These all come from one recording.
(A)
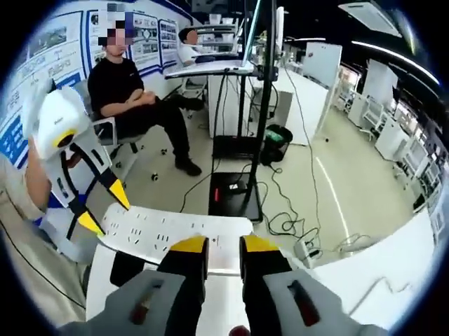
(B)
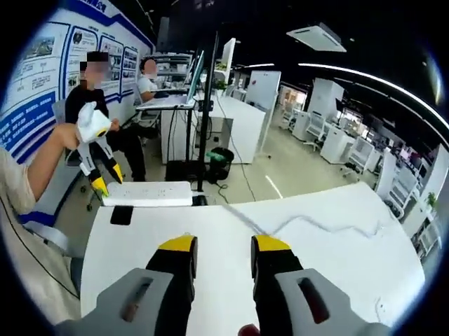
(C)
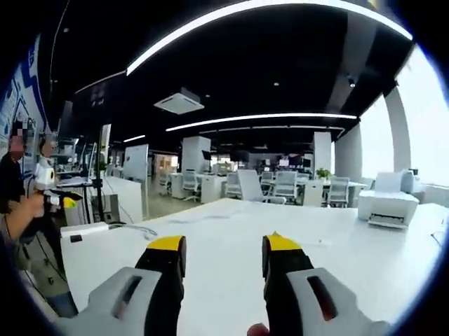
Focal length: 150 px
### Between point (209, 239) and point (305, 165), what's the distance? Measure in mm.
5343 mm or so.

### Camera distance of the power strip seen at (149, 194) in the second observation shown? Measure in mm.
I'd estimate 301 mm.

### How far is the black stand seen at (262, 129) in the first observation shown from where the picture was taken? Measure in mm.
Around 651 mm.

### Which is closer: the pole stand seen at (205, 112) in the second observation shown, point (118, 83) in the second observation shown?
the pole stand seen at (205, 112) in the second observation shown

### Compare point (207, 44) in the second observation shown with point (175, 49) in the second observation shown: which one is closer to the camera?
Going with point (207, 44) in the second observation shown.

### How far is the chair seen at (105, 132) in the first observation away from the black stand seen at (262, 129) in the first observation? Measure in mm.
Looks like 1044 mm.

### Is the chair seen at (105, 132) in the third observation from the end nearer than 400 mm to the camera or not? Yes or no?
No.

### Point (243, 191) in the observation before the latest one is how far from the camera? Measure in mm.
I'd say 1557 mm.

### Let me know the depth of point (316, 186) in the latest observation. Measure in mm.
Around 2587 mm.

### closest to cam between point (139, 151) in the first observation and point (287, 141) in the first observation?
Point (287, 141) in the first observation is closer to the camera.

